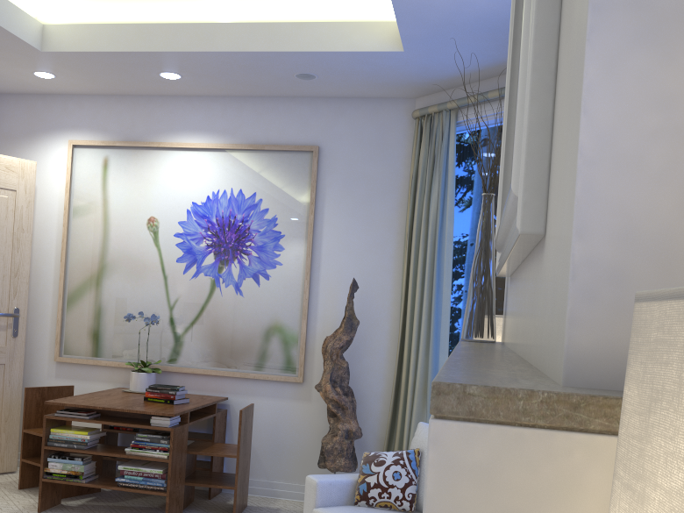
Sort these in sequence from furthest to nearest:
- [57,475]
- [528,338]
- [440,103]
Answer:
[440,103], [57,475], [528,338]

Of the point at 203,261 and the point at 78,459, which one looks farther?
the point at 203,261

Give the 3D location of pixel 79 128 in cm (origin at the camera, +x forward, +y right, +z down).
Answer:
(515, -173, -84)

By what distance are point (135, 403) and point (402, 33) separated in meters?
2.38

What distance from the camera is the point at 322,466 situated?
4451mm

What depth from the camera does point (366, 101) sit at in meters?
4.84

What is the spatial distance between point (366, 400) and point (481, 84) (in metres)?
1.94

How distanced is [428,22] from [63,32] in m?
2.04

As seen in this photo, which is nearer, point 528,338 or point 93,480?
point 528,338

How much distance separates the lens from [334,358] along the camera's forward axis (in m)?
4.52

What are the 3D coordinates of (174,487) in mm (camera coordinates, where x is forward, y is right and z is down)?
(3978, -878, 1211)

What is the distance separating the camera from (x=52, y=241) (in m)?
5.12

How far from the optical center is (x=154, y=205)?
5.01 metres

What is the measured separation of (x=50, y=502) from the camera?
13.5 ft

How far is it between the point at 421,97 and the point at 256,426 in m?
2.25

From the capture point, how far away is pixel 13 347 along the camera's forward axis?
4.87 m

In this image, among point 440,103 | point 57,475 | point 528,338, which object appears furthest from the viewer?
point 440,103

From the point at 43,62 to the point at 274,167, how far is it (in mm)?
1466

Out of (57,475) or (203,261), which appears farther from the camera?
(203,261)

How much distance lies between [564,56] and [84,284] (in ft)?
15.3

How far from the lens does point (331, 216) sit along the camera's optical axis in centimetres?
482

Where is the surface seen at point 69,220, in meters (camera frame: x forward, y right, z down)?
(5.10, -1.80, -0.24)

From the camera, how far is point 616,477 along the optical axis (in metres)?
0.45
